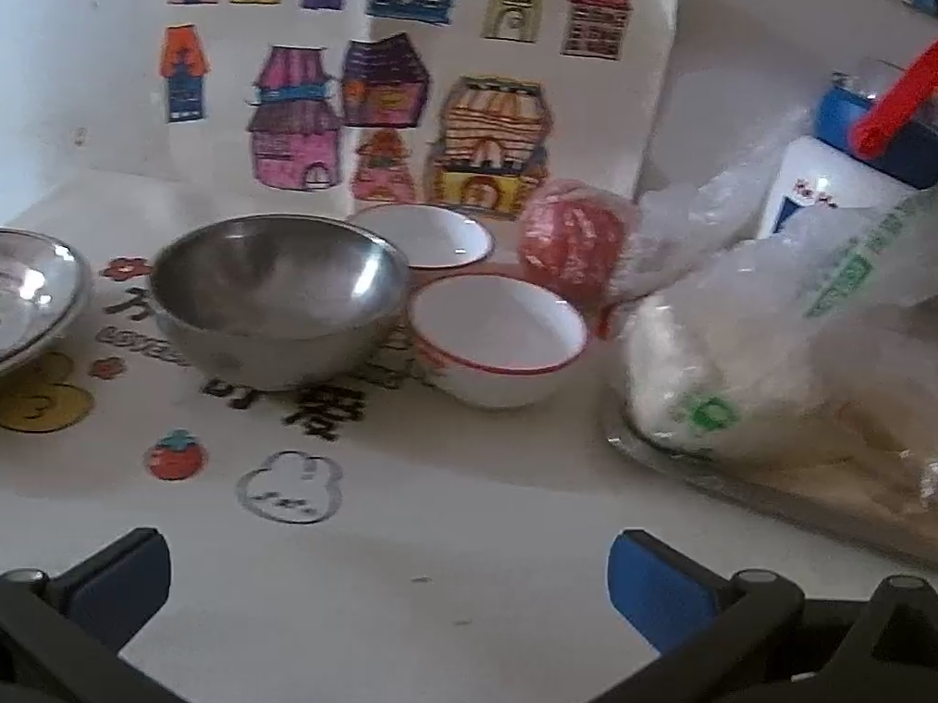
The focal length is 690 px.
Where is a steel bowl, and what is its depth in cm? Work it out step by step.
Position in the image: (265, 301)
Endpoints: (152, 302), (403, 302)
Span in pixels = 403 − 152 = 251 px
Actual span ≈ 11.5 cm
Depth = focal length × actual span / span in pixels = 690 × 11.5 / 251 = 31.6 cm
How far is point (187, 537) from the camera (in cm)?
25.0
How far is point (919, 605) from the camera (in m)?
0.07
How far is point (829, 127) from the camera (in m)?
0.30
